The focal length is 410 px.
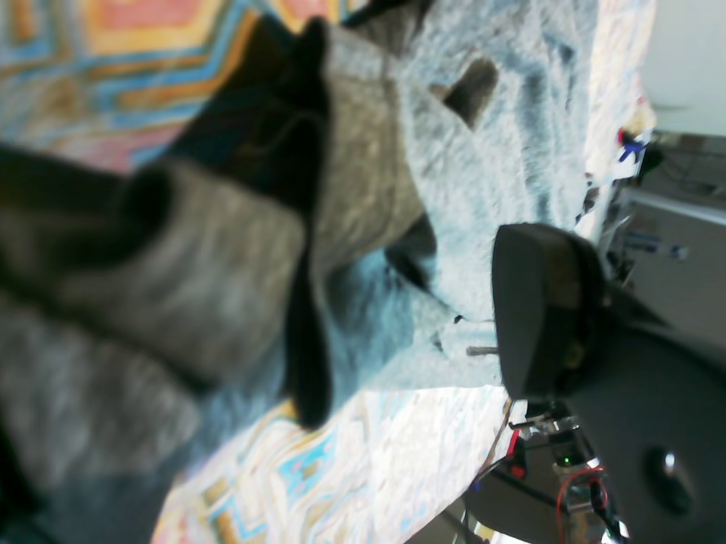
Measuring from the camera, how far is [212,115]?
3.62 inches

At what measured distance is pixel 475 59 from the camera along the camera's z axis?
0.157m

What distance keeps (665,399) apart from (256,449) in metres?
0.118

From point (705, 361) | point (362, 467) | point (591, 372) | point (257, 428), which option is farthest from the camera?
point (362, 467)

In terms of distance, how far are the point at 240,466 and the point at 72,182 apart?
0.319 ft

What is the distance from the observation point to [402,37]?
11.9 cm

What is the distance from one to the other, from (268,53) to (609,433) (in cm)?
10.8

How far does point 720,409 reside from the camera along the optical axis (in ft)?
0.171

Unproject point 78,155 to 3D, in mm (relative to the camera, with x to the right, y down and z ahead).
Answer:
(-48, -20, 74)

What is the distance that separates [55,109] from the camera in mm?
70

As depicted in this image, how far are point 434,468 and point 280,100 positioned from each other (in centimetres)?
31.4

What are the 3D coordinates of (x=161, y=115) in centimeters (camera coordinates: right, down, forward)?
(-3.9, -3.0, 8.4)

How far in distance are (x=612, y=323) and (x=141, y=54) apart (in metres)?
0.098

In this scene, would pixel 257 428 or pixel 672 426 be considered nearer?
pixel 672 426

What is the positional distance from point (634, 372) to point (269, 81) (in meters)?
0.097

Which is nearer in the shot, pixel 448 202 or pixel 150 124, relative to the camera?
pixel 150 124

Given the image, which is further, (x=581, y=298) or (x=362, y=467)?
(x=362, y=467)

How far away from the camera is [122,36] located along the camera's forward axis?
0.074 metres

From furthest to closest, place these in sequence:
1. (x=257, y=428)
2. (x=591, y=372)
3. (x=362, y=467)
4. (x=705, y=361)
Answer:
(x=362, y=467) > (x=257, y=428) > (x=591, y=372) > (x=705, y=361)

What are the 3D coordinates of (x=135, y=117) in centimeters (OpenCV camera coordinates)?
(-4.1, -2.8, 8.0)

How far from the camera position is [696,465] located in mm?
55

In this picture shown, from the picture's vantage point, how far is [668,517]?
0.061 m

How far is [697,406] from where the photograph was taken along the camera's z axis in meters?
0.055
